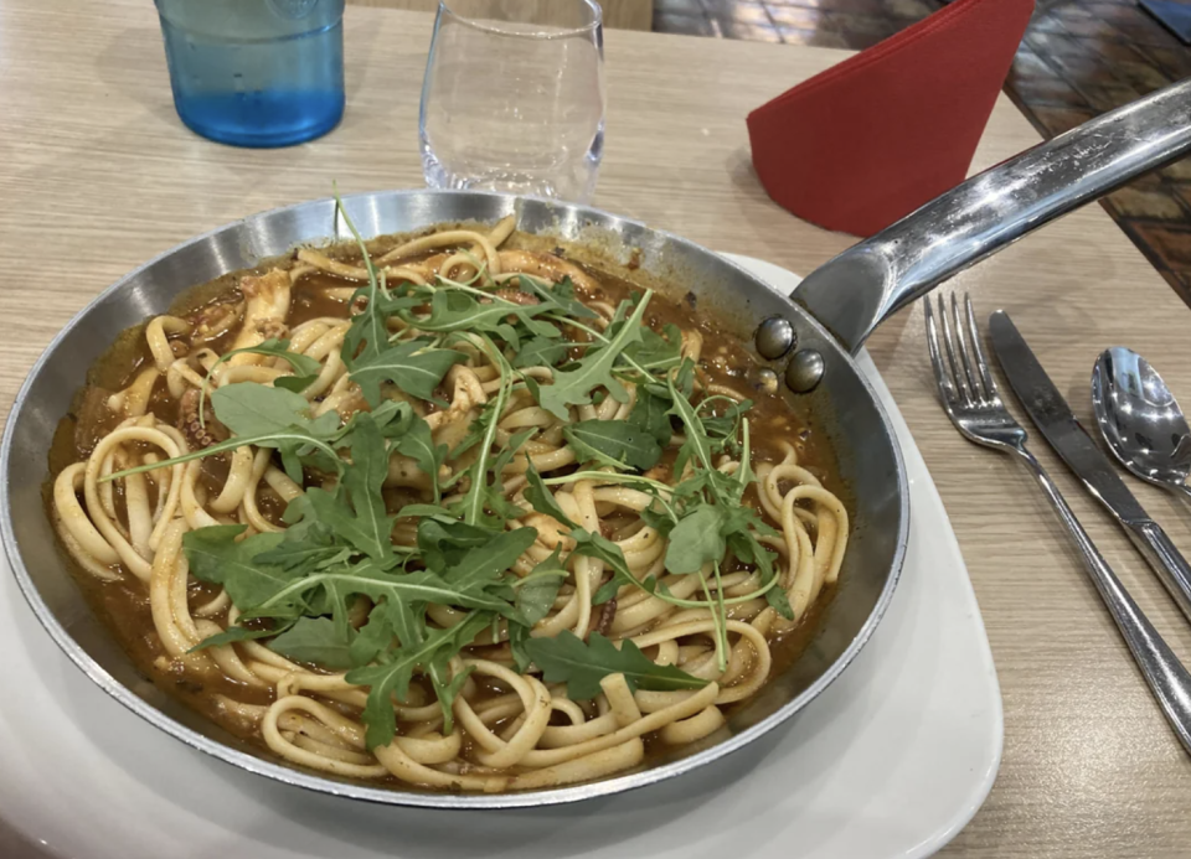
> What's the straight distance from the knife blade at pixel (1058, 419) over to the pasta in pan at pixel (446, 516)? A rough figure will do.
Around 222 millimetres.
> The fork tine at pixel (954, 355) — how wide is it in reality? A rough figure will do.
Around 4 millimetres.
> Kindly provide the distance between the fork tine at pixel (954, 355) and the arugula leaf at pixel (385, 589). A rough figure will do.
Around 233 millimetres.
> Let me know the length of the pasta in pan. A rough figure will do.
Around 210 millimetres.
